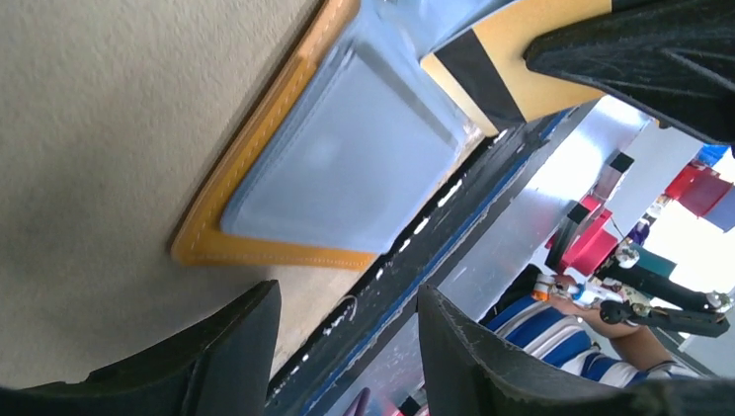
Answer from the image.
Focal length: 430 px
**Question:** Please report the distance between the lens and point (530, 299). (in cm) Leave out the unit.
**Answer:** 99.9

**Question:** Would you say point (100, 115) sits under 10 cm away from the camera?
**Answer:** yes

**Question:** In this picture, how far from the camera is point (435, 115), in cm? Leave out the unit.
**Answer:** 15.3

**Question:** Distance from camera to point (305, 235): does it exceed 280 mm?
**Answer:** no

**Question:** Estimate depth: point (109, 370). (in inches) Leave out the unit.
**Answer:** 2.8

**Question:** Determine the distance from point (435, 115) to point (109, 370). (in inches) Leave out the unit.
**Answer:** 4.8

